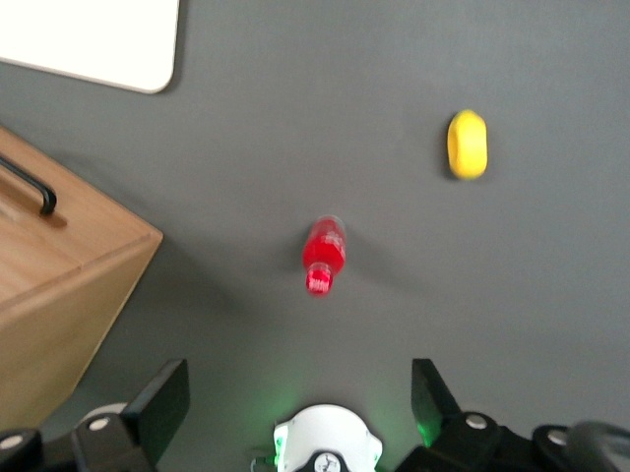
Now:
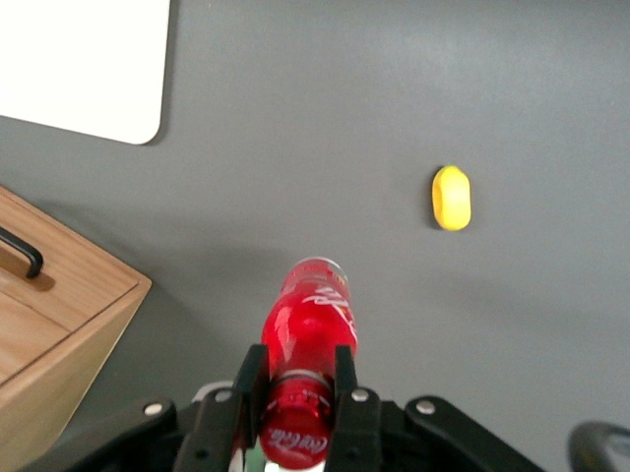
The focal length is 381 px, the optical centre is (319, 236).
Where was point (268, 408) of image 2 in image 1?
moved
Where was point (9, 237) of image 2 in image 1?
[23, 173]
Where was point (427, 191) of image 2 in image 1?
[443, 138]
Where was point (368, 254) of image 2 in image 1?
[382, 206]
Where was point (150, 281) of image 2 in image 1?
[161, 234]
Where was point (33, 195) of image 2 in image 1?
[49, 145]
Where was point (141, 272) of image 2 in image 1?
[152, 225]
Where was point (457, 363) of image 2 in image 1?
[473, 323]
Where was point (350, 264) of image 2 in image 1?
[364, 216]
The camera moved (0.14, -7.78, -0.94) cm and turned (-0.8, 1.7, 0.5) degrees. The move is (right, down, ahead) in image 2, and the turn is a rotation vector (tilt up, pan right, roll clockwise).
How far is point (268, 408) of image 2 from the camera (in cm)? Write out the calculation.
In image 1: it moved, so can't triangulate
Estimated depth ≈ 12.8 cm
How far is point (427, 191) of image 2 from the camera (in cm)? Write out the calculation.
In image 1: (443, 138)
Lens distortion: small
Without the rotation = (443, 138) rotated by (0.8, -1.7, -0.5) degrees = (430, 132)
Disparity in y = 132 − 191 = -59 px
Pixels from centre = 132 − 236 = -104 px
Depth = (focal length × move down − pixels from centre × move ahead) ÷ disparity = (381 × (-7.78) − (-104) × (-0.94)) ÷ (-59) = (-2964.18 − 97.76) ÷ (-59) = -3061.94 ÷ (-59) = 51.9 cm
